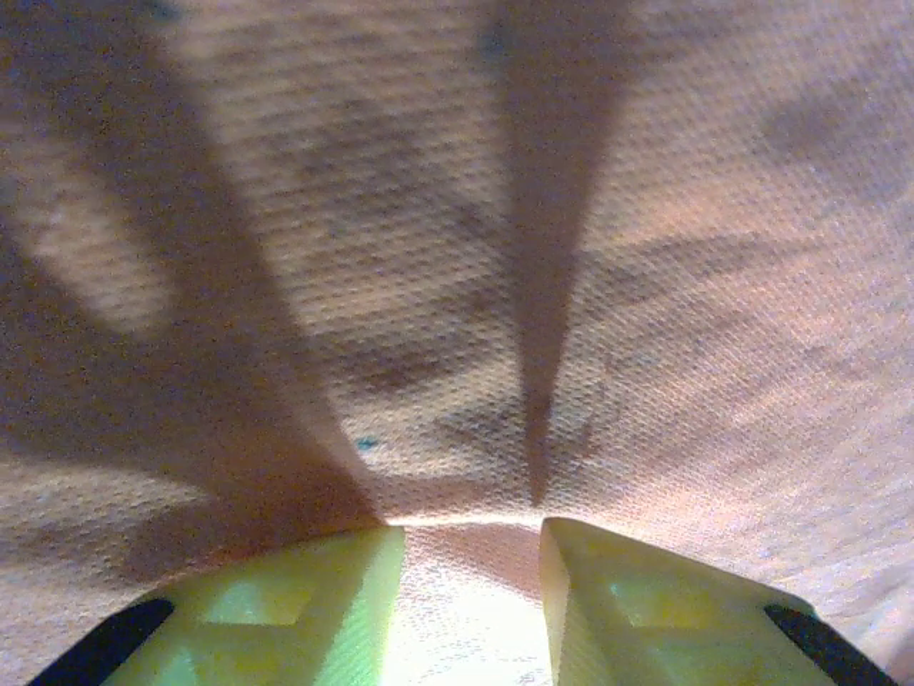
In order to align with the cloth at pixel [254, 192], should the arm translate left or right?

The answer is left.

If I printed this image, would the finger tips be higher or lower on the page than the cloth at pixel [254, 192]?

The finger tips are lower in the image.

